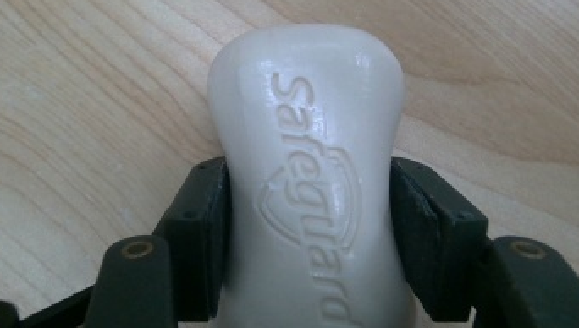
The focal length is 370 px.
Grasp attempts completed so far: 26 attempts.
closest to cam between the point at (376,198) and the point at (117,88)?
the point at (376,198)

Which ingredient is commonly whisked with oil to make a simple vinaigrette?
Vinegar

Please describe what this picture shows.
A white bar of soap embossed with a brand name is positioned between two black gripper jaws above a light wood-grain surface.

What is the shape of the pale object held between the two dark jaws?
Rounded bar with a narrowed waist

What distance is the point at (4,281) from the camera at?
10.5 cm

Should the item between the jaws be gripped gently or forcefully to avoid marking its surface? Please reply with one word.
Gently

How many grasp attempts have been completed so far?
A total of 26 grasp attempts have been completed so far.

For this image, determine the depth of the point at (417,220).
7.8 cm

